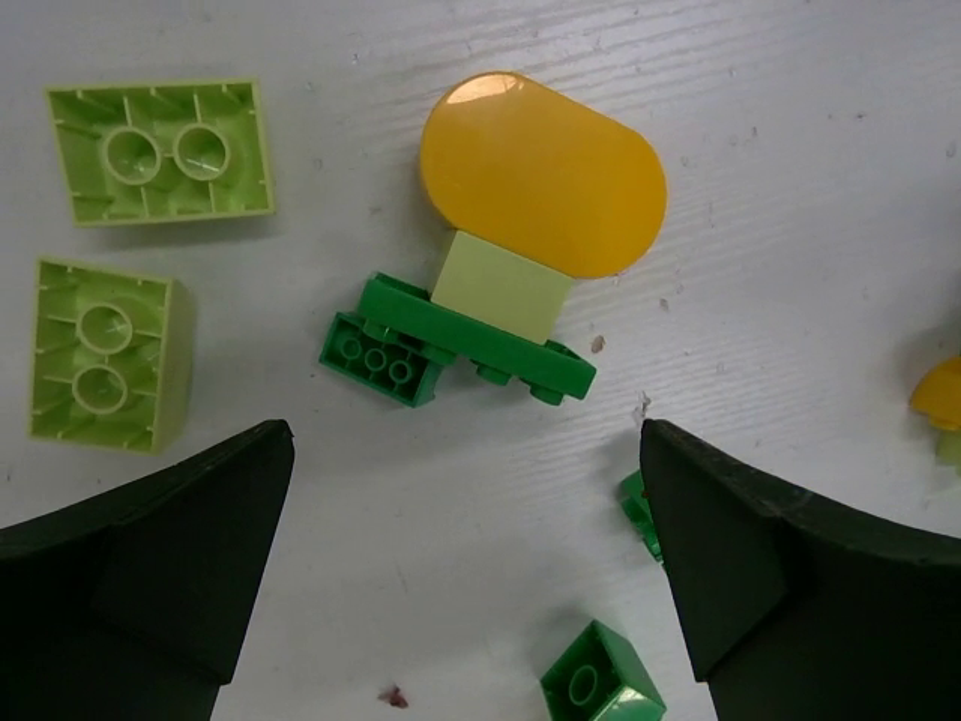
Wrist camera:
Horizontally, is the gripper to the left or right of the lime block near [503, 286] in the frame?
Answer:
left
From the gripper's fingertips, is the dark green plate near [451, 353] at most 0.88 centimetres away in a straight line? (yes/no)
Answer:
no
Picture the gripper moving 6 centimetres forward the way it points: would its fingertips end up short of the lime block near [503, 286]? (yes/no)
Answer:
no
